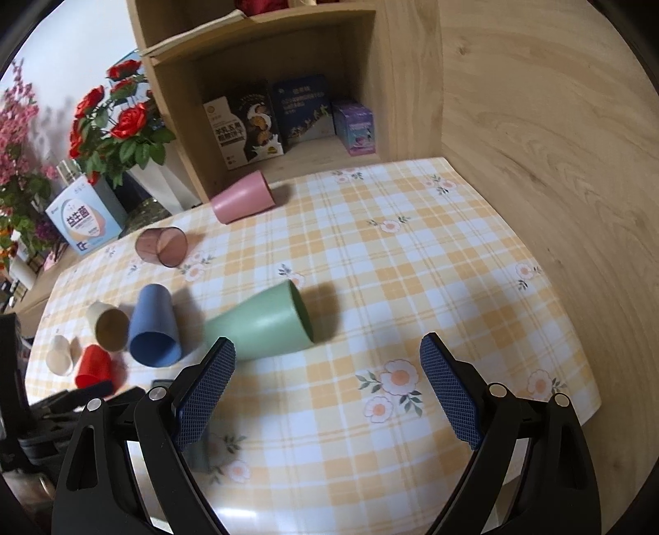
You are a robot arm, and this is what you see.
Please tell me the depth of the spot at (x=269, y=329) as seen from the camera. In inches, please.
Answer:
8.8 inches.
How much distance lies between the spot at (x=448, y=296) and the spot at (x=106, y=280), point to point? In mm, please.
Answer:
About 654 millimeters, straight-line.
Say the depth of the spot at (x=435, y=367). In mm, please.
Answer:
It's about 95 millimeters away.
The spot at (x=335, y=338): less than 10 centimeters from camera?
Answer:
No.
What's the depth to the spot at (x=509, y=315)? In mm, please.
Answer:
It's about 246 millimeters away.
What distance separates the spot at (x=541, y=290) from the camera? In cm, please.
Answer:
Somewhere near 25.5 centimeters.
